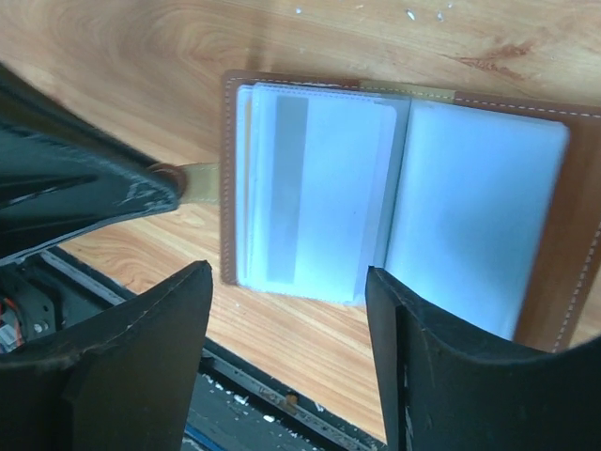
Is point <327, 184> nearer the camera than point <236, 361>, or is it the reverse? point <327, 184>
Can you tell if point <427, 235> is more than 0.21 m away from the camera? no
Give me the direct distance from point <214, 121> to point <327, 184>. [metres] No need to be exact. 0.08
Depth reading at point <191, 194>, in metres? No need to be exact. 0.19
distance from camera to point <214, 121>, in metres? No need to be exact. 0.21
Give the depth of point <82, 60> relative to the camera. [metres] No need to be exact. 0.24
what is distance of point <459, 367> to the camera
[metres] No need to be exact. 0.06
